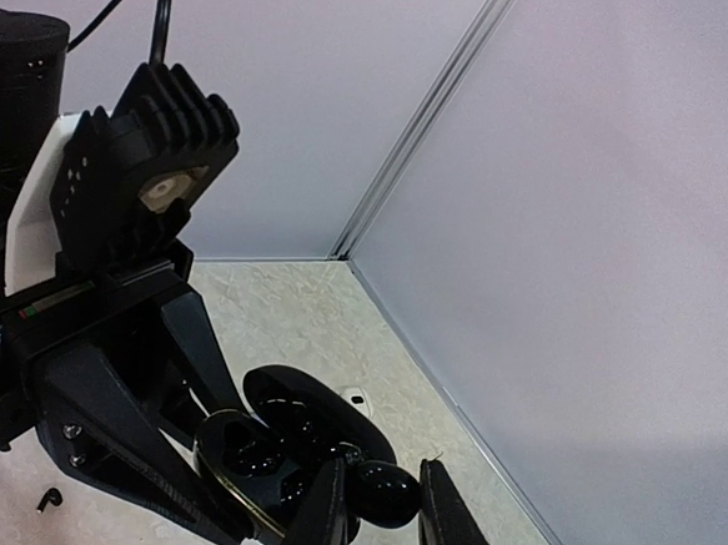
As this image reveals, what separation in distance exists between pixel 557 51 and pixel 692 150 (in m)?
0.268

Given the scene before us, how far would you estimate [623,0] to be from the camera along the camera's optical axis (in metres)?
0.476

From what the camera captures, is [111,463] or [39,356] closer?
[39,356]

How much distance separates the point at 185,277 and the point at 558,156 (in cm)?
59.2

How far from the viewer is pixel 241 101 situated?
55.8cm

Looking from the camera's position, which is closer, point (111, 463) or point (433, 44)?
point (111, 463)

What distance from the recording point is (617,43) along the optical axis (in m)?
0.497

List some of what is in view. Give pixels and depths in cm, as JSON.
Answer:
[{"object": "black earbud", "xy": [386, 493], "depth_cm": 8.3}]

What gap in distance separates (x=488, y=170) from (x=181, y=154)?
66.7cm

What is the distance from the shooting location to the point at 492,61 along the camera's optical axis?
660 millimetres

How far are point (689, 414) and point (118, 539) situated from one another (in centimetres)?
70.3

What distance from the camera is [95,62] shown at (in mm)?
398

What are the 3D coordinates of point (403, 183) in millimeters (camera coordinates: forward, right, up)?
(817, 78, 173)

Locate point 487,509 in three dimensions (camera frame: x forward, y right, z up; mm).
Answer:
(558, 184, -361)

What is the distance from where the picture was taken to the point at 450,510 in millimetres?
69

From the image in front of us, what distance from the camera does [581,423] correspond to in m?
0.565

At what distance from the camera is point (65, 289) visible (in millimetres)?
116

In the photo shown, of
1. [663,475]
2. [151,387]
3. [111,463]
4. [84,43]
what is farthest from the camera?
[663,475]
